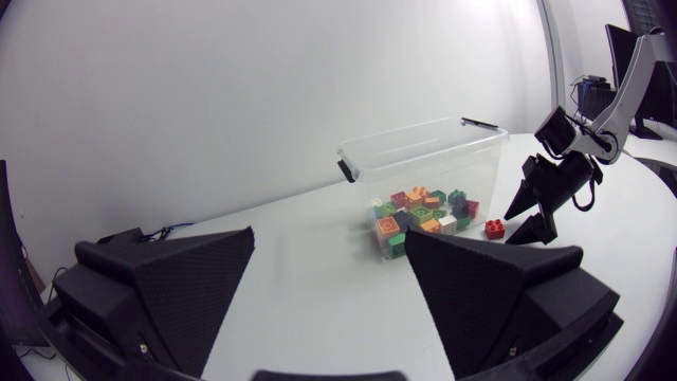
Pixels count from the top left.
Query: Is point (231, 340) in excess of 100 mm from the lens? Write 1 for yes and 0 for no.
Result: 1
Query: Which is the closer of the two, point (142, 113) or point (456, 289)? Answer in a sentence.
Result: Point (456, 289) is in front.
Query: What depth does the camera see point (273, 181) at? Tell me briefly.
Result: Looks like 706 mm.
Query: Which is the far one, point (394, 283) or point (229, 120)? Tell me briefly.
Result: Probably point (229, 120).
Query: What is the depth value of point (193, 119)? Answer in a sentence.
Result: Its depth is about 595 mm.
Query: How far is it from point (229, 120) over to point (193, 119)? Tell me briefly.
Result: ~110 mm
